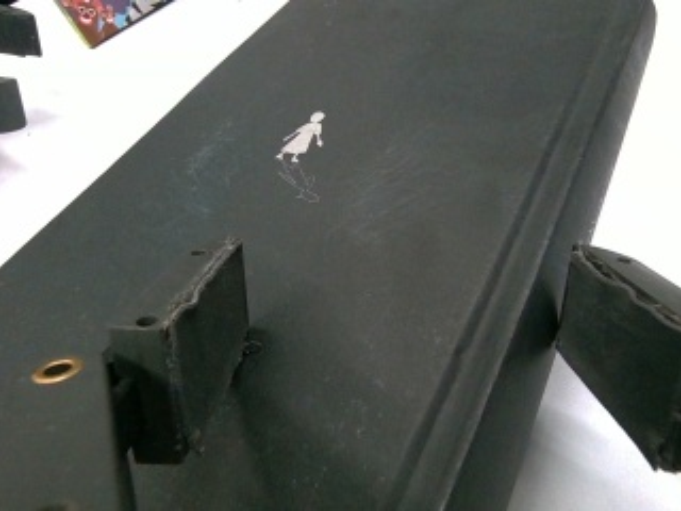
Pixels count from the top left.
I wonder if pixel (x=386, y=294) is further away from the camera than pixel (x=11, y=292). no
I wonder if pixel (x=675, y=405) is further away from the camera than pixel (x=107, y=199). no
I wonder if pixel (x=209, y=258) is further away from the camera than pixel (x=326, y=152). no
